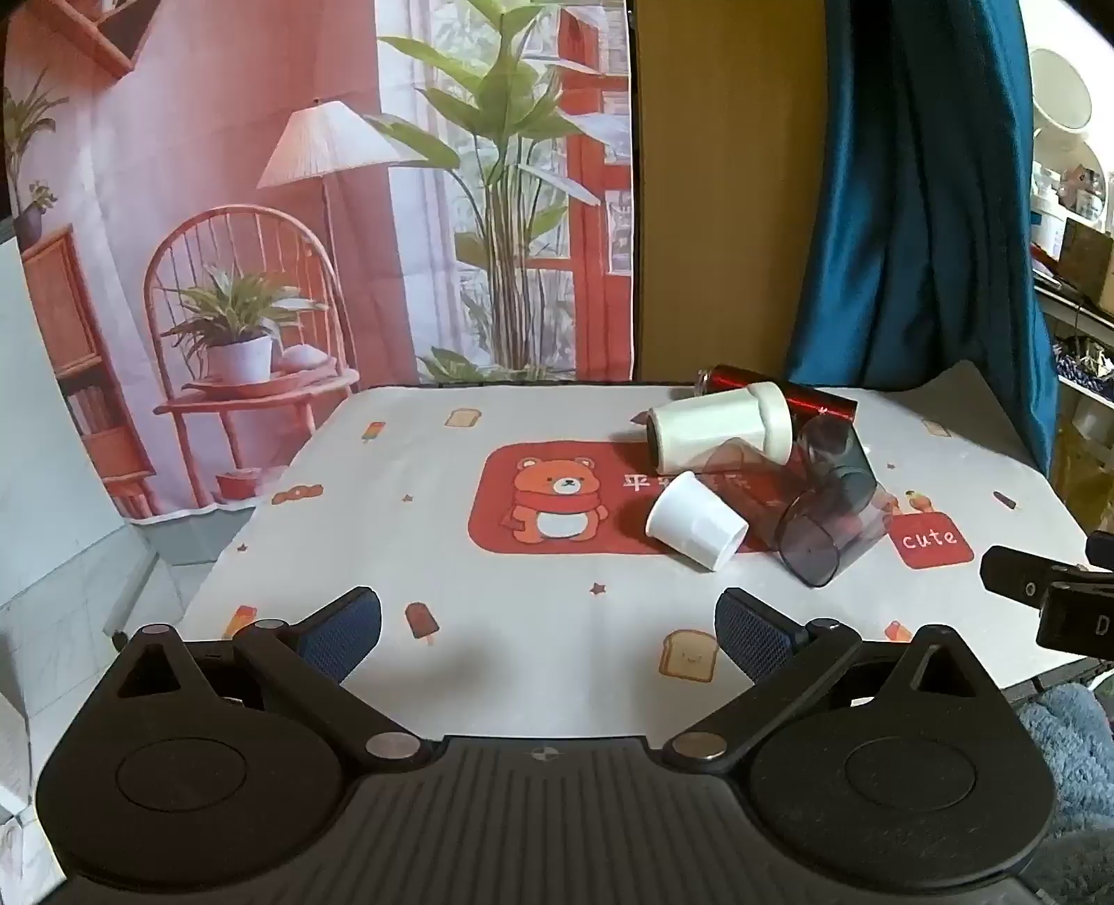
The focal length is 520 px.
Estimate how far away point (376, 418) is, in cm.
65.0
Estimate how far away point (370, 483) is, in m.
0.53
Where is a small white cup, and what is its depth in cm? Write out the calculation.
Location: (690, 520)
Endpoints: (660, 495), (732, 555)
Size in pixels = √((732 - 660)² + (555 - 495)²) = 94 px
Physical size ≈ 7.5 cm
Distance = focal length × physical size / size in pixels = 520 × 7.5 / 94 = 41.5 cm
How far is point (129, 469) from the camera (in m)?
0.87
